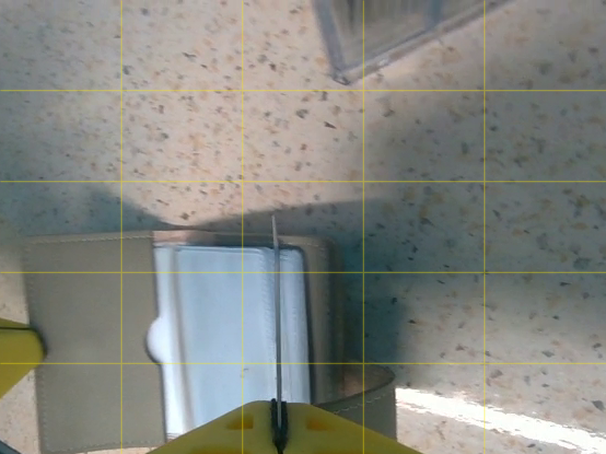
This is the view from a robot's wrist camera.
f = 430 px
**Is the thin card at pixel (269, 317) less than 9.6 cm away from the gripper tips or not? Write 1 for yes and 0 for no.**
1

